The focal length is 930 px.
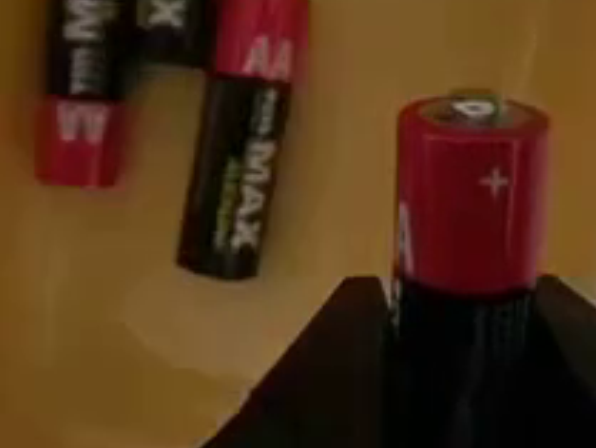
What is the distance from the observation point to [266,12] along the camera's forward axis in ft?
0.482

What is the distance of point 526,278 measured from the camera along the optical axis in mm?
83

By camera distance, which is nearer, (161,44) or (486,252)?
(486,252)

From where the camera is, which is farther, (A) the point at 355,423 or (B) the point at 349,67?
(B) the point at 349,67

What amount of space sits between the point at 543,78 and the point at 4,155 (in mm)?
94

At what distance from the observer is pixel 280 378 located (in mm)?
80

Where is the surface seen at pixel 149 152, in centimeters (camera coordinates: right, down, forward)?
(-2.6, -1.3, 16.7)

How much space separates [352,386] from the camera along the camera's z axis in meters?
0.077

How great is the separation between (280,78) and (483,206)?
78 millimetres

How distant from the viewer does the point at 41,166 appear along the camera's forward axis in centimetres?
16.7

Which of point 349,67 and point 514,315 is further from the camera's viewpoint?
point 349,67

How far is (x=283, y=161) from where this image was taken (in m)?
0.162

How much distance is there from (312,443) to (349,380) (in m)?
0.011

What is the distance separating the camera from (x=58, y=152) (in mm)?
162

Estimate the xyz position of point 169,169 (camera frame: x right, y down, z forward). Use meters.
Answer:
(-0.023, -0.010, 0.167)

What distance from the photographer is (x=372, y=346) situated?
85 millimetres

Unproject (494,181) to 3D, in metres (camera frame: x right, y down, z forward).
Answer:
(0.017, -0.004, 0.078)

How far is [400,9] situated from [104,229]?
0.067m

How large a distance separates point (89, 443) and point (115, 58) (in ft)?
0.238

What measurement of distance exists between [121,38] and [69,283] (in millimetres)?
47

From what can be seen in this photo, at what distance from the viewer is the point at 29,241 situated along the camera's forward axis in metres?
0.173
